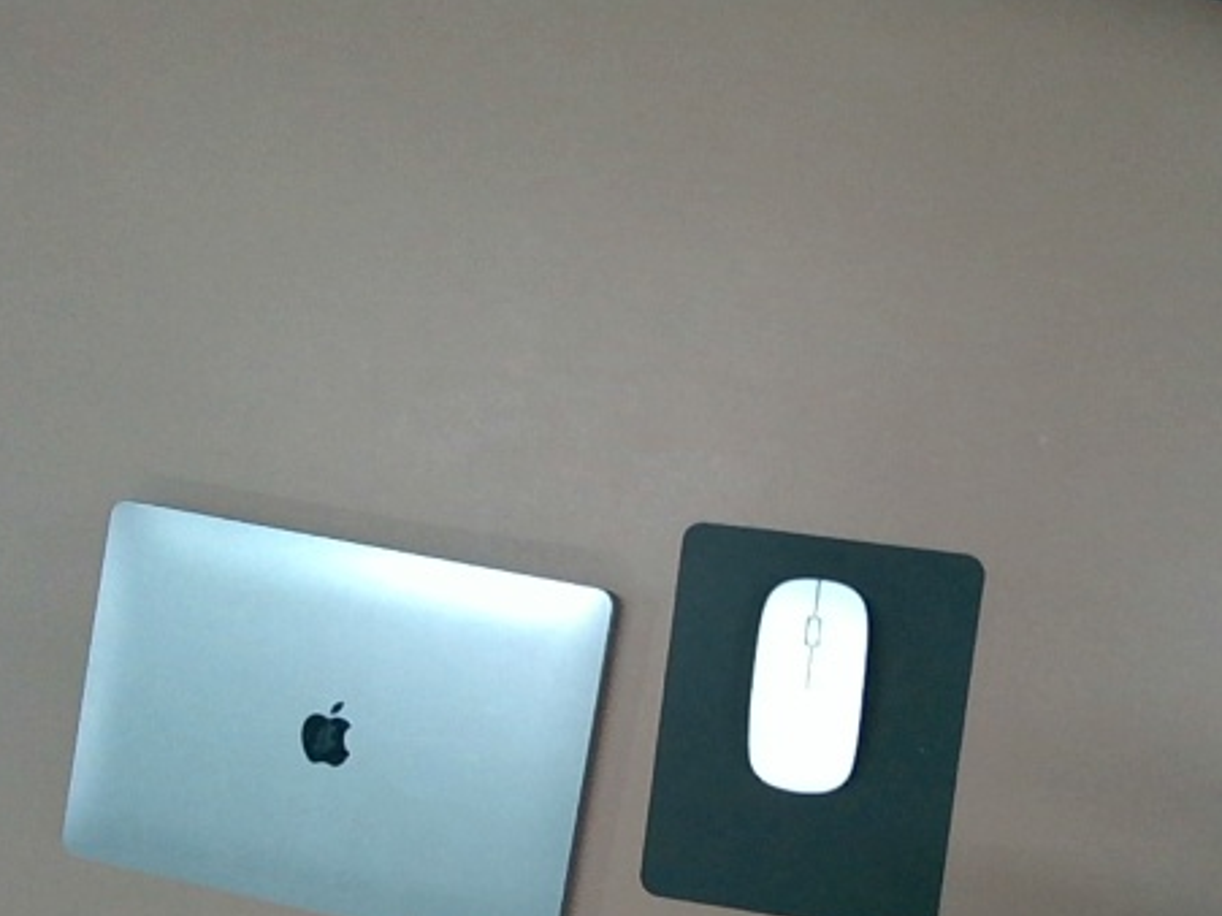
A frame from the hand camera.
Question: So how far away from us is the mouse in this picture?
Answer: 22.0 in.

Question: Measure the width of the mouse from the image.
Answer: 2.3 in.

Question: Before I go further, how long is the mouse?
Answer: 4.6 in.

